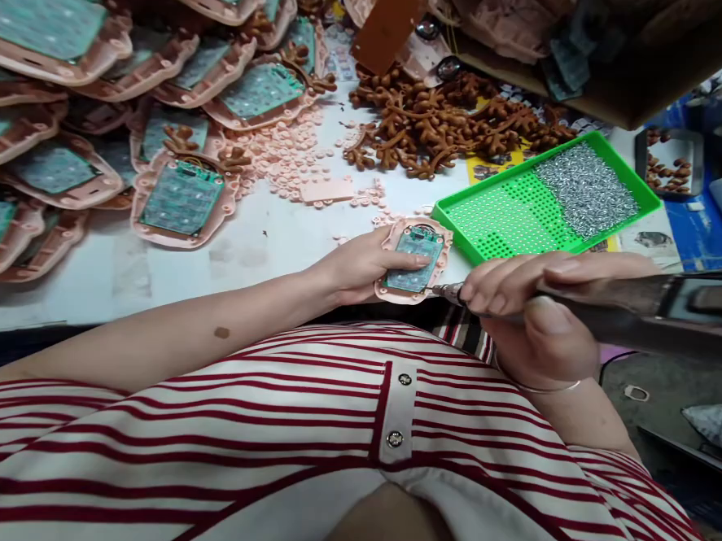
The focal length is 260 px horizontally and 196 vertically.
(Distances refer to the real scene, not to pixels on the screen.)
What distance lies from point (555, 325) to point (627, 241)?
34.7 centimetres

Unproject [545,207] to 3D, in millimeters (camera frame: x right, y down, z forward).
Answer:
(224, -103, 286)

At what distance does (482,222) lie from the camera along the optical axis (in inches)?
11.29

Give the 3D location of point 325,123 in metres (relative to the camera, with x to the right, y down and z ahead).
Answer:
(-0.037, -0.226, 0.332)

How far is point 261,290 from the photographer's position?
0.23 meters

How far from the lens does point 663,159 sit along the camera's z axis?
29.9 cm

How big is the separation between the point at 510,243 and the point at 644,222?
8.40 inches

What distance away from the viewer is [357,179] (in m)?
0.31

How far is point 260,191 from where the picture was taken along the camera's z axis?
0.32 m

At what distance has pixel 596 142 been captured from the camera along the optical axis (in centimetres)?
27.7

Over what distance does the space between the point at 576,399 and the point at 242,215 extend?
1.266 ft

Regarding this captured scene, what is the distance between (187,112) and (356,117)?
0.17 meters

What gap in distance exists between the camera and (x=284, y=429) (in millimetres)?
154

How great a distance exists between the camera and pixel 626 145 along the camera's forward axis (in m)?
0.31

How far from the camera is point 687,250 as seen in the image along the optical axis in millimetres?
280

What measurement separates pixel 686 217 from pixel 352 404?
51.5cm

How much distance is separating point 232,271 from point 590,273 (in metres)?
0.31

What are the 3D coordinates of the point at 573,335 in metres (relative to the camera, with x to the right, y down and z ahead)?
(0.080, 0.032, 0.084)
